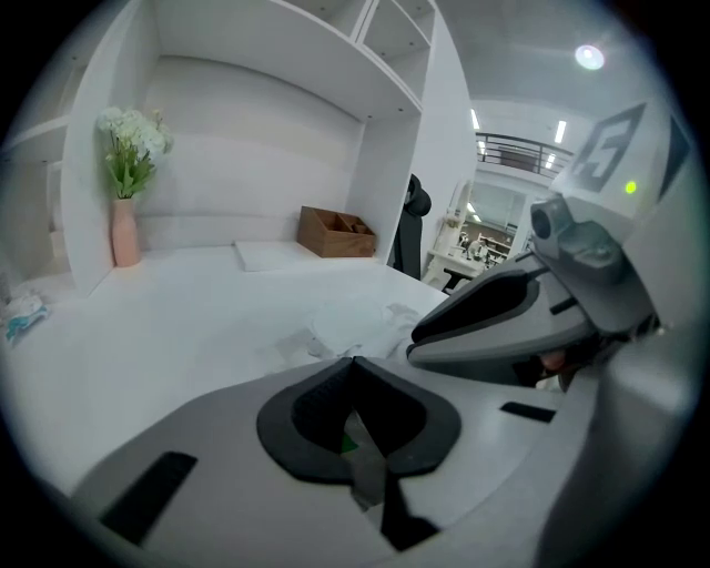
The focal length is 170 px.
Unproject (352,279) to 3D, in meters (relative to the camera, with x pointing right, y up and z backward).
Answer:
(-0.002, -0.001, -0.369)

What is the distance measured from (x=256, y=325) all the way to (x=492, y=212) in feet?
15.693

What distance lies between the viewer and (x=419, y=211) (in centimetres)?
84.1

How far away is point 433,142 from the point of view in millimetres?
833

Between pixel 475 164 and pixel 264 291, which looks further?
pixel 475 164

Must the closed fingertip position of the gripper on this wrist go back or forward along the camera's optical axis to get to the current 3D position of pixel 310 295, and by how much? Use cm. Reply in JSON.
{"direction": "forward", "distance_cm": 15.5}

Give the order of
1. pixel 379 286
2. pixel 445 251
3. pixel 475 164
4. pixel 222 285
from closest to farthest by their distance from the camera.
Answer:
pixel 222 285
pixel 379 286
pixel 445 251
pixel 475 164

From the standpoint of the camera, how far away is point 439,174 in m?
1.042

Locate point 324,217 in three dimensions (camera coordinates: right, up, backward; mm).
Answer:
(-87, 186, -491)

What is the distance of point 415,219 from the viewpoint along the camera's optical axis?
2.834ft

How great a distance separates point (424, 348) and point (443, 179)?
1473mm

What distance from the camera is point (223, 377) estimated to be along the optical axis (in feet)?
0.350

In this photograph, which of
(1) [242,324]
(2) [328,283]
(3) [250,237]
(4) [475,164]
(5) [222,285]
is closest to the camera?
(1) [242,324]

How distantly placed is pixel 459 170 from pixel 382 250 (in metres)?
1.541

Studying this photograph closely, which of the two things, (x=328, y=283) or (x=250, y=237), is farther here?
(x=250, y=237)

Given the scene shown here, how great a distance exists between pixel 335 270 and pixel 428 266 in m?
1.269

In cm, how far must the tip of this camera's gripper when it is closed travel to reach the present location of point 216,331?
16.0

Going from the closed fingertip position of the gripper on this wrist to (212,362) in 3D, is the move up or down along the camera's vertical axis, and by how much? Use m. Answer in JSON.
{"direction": "down", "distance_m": 0.022}

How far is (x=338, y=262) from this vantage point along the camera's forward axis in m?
0.430

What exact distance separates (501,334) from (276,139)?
585mm

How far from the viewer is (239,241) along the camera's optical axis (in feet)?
1.320

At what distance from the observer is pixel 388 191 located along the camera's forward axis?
0.489 metres

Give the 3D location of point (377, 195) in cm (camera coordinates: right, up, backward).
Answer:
(8.2, 27.5, -51.9)

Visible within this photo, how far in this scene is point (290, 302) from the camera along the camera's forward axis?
0.235 metres

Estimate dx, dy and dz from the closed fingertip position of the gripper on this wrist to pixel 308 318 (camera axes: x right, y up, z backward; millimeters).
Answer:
(-66, 1, -102)

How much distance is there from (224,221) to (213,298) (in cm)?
29.4

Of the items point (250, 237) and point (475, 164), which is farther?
point (475, 164)
